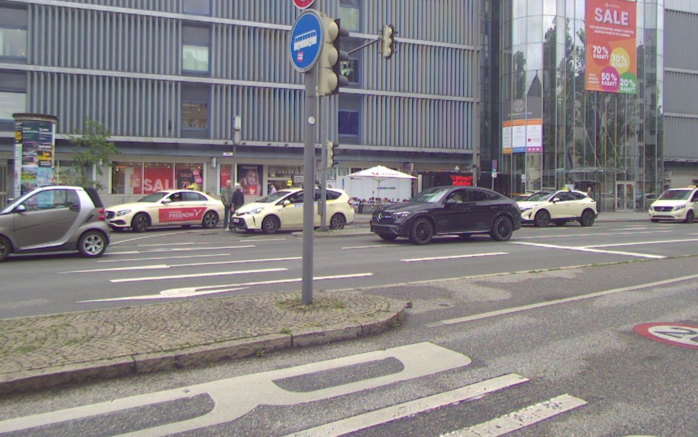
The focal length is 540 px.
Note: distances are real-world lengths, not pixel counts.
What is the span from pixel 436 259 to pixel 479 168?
1148 inches

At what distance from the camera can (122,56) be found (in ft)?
109

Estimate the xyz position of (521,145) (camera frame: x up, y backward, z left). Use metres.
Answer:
(5.05, -39.64, -12.29)

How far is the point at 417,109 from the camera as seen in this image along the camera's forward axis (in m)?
42.2

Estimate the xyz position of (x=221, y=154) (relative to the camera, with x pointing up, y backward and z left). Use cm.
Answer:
(436, -3758, 905)

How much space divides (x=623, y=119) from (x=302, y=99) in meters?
43.5

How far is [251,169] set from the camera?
130 ft

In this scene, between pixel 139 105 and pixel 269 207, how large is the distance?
67.4ft

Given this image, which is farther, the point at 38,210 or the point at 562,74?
the point at 562,74

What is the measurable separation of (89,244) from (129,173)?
84.6 feet

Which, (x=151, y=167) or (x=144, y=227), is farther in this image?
(x=151, y=167)

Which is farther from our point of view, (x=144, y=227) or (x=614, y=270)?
(x=144, y=227)

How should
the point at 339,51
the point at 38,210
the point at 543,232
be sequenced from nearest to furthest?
1. the point at 339,51
2. the point at 38,210
3. the point at 543,232

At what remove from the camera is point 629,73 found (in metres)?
42.2

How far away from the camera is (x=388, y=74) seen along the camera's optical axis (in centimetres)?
4119

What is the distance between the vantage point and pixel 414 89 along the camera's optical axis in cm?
4131

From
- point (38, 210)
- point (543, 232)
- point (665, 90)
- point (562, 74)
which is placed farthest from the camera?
point (665, 90)

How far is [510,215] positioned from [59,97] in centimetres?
2822

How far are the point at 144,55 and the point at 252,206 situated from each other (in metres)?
21.5

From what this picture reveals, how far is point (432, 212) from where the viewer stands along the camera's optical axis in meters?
15.6

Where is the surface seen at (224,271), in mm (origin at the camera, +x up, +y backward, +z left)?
(-862, -9147, 2126)

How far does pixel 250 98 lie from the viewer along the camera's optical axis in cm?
3716

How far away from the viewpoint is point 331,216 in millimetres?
19960
